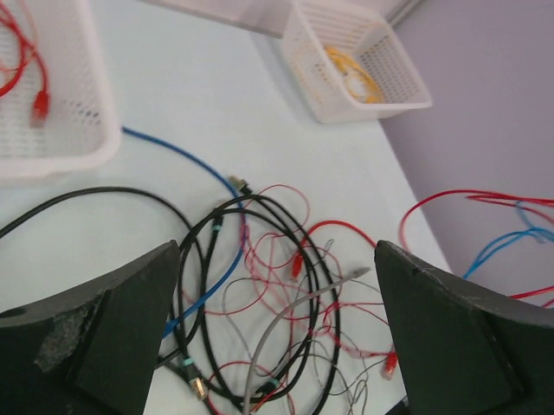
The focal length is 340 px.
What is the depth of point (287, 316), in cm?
44.5
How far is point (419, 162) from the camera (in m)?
0.828
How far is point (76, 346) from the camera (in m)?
0.075
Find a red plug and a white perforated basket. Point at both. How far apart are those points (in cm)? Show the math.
Red plug: pixel (41, 105), depth ≈ 35.9 cm
White perforated basket: pixel (80, 136), depth ≈ 32.8 cm
Gap across the image ≈ 7.2 cm
Depth gap = 35.9 - 32.8 = 3.1 cm
Total distance = sqrt(gap across the image^2 + depth gap^2) = sqrt(7.2^2 + 3.1^2) = 7.8 cm
